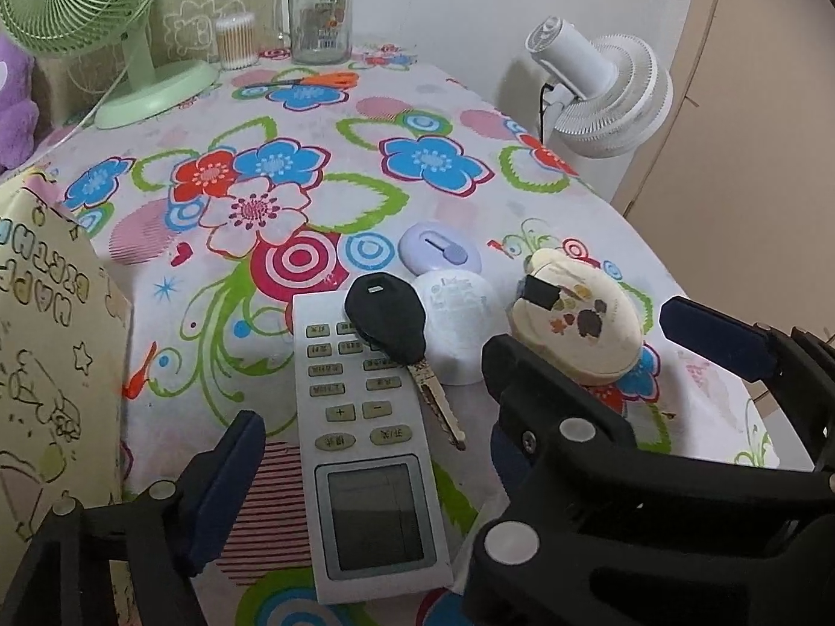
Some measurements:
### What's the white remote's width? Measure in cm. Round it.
~4 cm

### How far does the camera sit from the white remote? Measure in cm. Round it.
~10 cm

